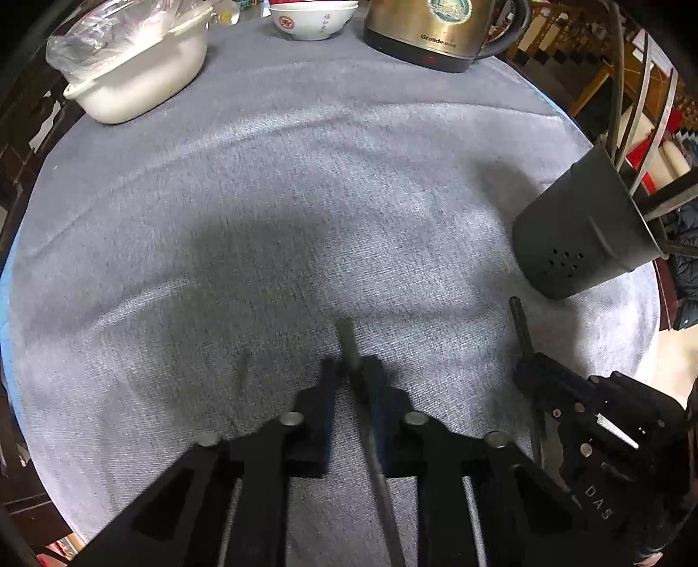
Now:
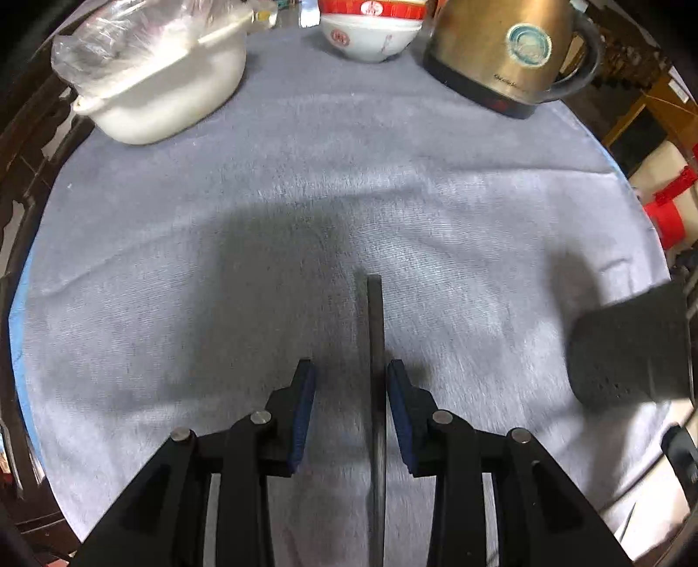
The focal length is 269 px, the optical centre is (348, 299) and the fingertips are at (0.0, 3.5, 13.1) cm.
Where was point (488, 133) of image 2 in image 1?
[416, 80]
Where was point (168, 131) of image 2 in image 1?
[142, 107]
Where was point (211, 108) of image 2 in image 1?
[178, 88]
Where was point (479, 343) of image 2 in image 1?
[409, 223]
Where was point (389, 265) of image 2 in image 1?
[319, 168]
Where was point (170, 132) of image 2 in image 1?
[144, 108]
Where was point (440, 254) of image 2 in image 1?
[364, 158]
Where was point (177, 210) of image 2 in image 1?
[149, 158]
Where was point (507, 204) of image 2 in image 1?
[431, 126]
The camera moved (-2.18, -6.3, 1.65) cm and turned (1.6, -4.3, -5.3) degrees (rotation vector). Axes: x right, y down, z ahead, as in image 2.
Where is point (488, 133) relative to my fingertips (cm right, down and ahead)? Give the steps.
In image 1: (416, 80)
Lens distortion: too large to triangulate
Estimated depth ≈ 19.2 cm
Right of the camera ≈ 13.2 cm
Down from the camera ≈ -15.8 cm
Offset = (right, down, depth) − fingertips = (13.2, -15.8, 19.2) − (0.0, 3.5, 13.1) = (13.2, -19.3, 6.1) cm
Between the fingers? no
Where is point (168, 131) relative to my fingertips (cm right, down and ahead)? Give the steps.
In image 1: (142, 107)
Lens distortion: too large to triangulate
Estimated depth ≈ 15.6 cm
Right of the camera ≈ -15.4 cm
Down from the camera ≈ -14.5 cm
Offset = (right, down, depth) − fingertips = (-15.4, -14.5, 15.6) − (0.0, 3.5, 13.1) = (-15.4, -18.0, 2.5) cm
Between the fingers? no
